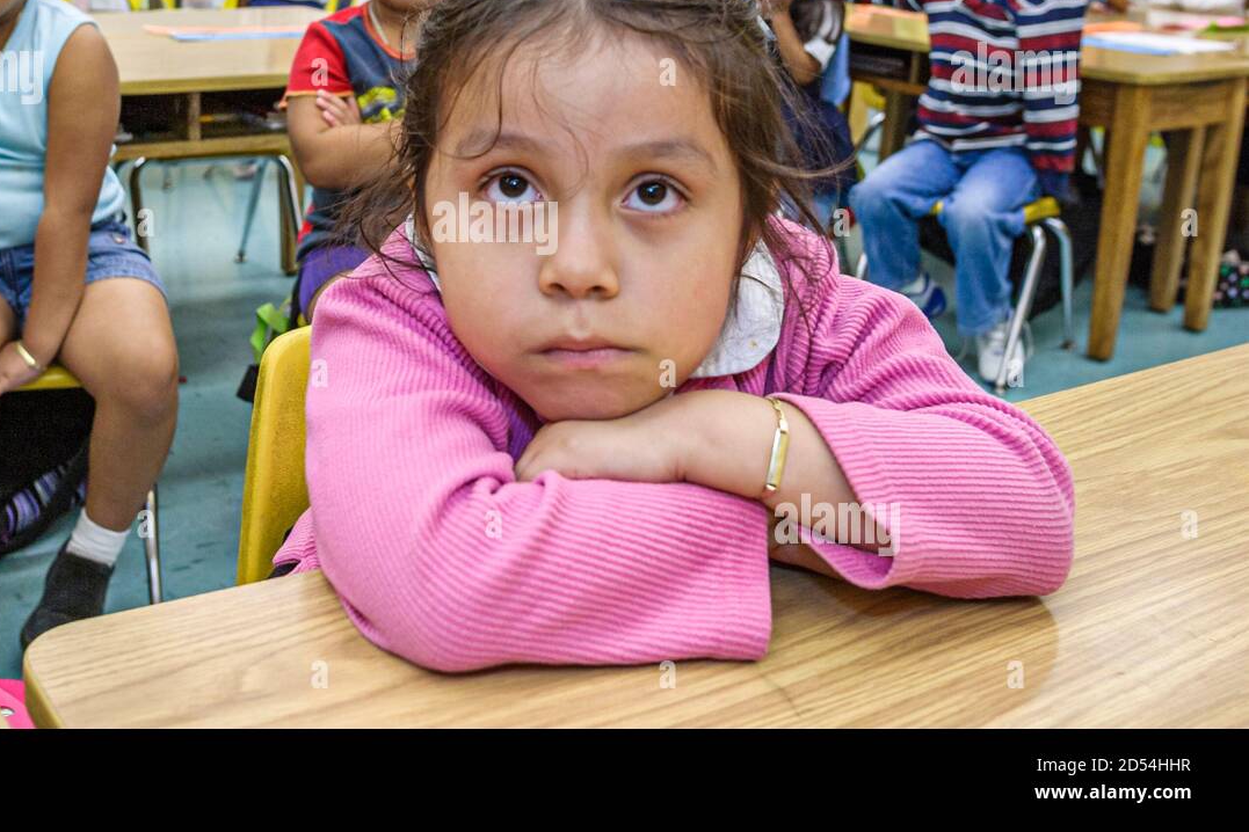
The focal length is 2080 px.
**Question:** Depth to the girl in pink sweater near <631, 349>, please. Reply in plain English.
**Answer:** The girl in pink sweater near <631, 349> sits about 1057 millimetres away.

**Question:** Depth to the pink ribbed sweater near <644, 540>, please. Reply in plain English.
**Answer:** The pink ribbed sweater near <644, 540> sits about 1025 millimetres away.

**Question:** Depth to the gold bracelet near <777, 447>, please. Reply in plain English.
**Answer:** The gold bracelet near <777, 447> sits about 1058 millimetres away.

**Question:** Measured side to side, is the girl in pink sweater near <631, 349> larger than 500 millimetres? Yes or no?
**Answer:** no

**Question:** Could you tell me the width of the gold bracelet near <777, 447>? Reply in plain English.
**Answer:** 7 millimetres

**Question:** how far between the gold bracelet near <777, 447> and the girl in pink sweater near <631, 349>
Reply in plain English.
**Answer:** I'd say 90 millimetres.

